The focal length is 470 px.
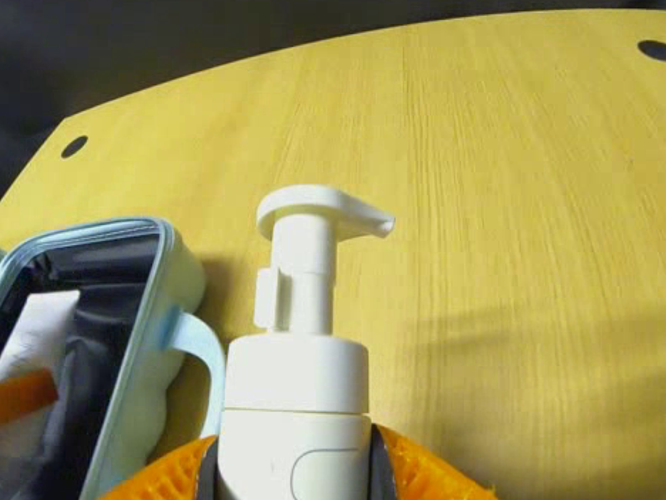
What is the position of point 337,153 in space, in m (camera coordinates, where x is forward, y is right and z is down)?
(0.446, 0.006, -0.109)

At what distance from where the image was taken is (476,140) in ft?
1.31

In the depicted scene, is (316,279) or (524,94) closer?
(316,279)

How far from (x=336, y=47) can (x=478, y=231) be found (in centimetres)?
42.9

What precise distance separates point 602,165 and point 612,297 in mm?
140

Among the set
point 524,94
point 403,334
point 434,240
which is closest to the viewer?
point 403,334

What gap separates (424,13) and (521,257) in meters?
0.48

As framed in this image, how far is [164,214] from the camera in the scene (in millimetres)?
471

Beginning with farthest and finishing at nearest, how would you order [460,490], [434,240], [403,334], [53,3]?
[53,3] → [434,240] → [403,334] → [460,490]

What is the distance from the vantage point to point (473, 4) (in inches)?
22.11

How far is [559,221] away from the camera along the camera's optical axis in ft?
1.04

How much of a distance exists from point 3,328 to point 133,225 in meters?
0.19

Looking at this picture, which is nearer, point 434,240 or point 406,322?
point 406,322

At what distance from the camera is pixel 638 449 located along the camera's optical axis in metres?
0.20

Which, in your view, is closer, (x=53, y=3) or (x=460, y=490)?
(x=460, y=490)

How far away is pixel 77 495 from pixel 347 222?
0.958 feet

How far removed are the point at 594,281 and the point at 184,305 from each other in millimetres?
301

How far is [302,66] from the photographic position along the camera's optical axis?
59.5cm

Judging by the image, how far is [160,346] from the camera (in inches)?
11.66

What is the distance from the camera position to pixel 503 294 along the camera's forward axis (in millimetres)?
297

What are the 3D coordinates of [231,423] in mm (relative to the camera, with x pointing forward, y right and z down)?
(118, -28, 55)

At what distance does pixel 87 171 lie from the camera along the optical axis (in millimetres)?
604

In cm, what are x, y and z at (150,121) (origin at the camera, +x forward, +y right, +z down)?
(63.5, -27.5, -22.3)
